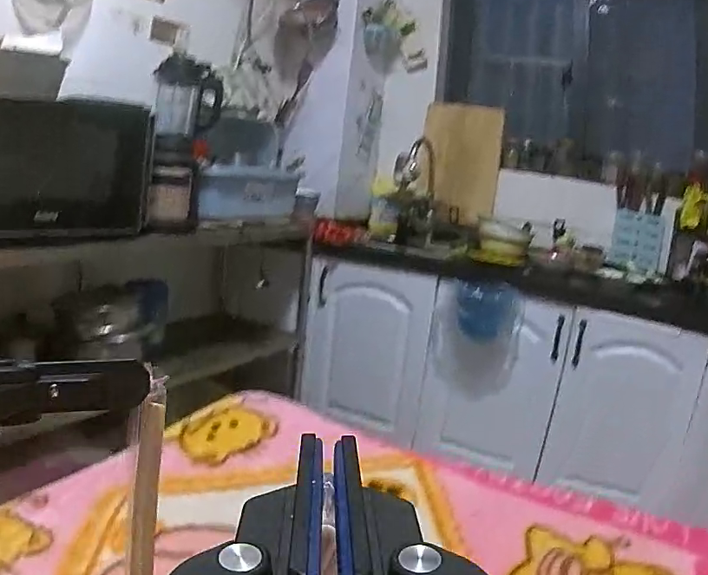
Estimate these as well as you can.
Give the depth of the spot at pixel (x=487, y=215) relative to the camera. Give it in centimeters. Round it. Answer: Approximately 196 centimeters.
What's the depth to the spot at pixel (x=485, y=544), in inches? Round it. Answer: 21 inches from the camera.
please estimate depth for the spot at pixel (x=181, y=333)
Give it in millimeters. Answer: That's 1608 millimeters.
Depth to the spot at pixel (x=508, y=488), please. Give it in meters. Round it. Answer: Roughly 0.66 meters from the viewpoint.
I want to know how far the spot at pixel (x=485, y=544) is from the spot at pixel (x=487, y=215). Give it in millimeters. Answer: Best guess: 1574 millimeters.
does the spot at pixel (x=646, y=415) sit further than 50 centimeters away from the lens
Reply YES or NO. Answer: YES
